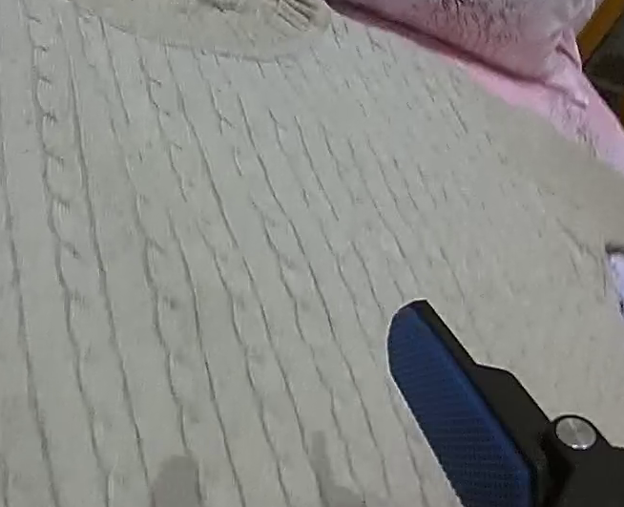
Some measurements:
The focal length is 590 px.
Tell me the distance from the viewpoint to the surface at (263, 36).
Somewhere near 12.1 inches.
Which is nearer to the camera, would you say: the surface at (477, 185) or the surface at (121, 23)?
The surface at (121, 23) is nearer the lens.
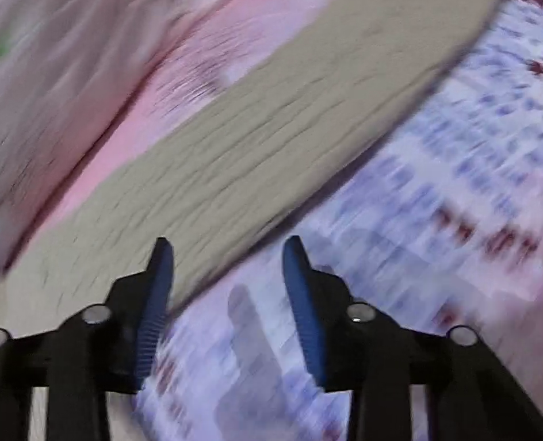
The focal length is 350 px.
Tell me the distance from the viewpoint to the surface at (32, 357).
Somewhere near 2.6 inches.
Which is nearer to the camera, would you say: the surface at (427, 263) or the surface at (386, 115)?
The surface at (427, 263) is nearer the lens.
